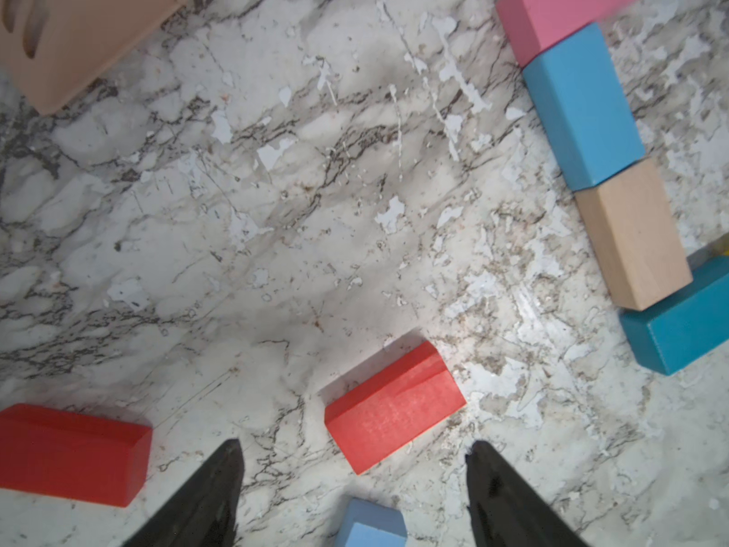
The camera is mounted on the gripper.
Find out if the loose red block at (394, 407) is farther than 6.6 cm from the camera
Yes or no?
yes
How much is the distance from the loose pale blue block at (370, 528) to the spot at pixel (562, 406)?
That's roughly 11.5 cm.
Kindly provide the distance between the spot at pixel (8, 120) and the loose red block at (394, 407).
They're about 20.5 cm apart.
